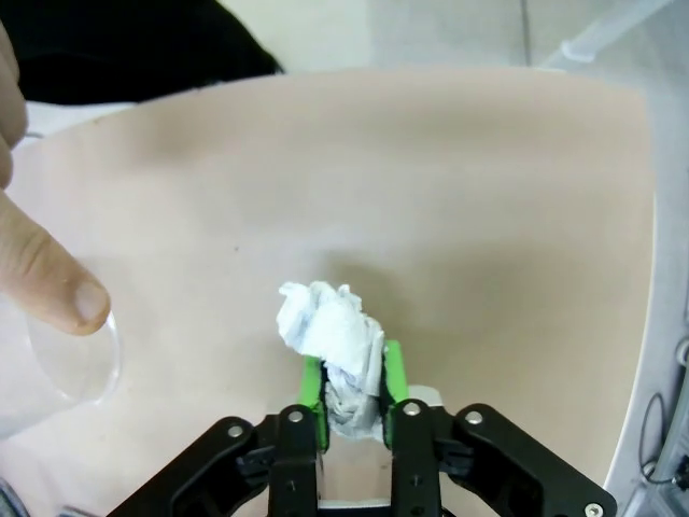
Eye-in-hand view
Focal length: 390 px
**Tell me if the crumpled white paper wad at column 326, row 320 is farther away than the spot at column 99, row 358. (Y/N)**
N.

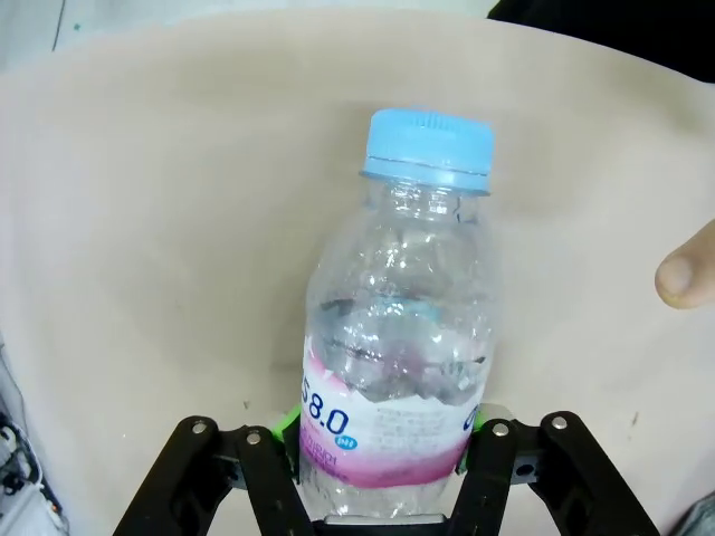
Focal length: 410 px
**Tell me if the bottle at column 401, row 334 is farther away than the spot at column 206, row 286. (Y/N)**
N.

